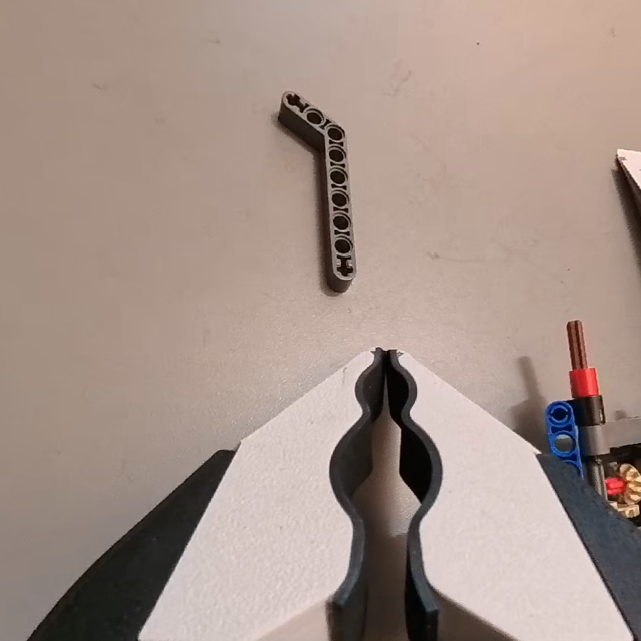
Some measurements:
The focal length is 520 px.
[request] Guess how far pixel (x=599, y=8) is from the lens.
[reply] 25.3 cm.
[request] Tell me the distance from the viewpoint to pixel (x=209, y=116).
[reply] 18.1 cm.
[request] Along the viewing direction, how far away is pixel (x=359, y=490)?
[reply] 13.9 cm.
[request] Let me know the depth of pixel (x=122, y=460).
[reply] 13.2 cm.
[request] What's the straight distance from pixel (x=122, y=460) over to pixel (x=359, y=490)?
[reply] 6.1 cm.
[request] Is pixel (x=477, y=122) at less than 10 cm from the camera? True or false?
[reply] False.
